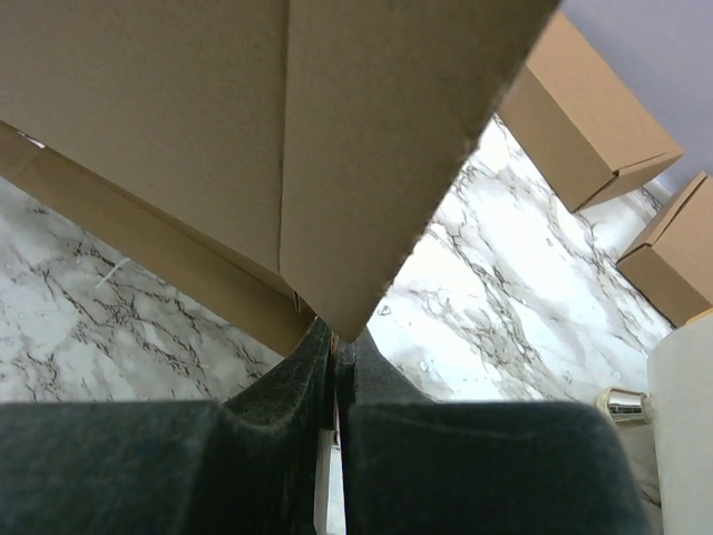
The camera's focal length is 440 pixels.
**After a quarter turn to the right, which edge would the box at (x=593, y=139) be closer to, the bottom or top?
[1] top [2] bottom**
2

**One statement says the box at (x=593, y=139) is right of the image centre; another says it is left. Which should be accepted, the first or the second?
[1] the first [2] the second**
1

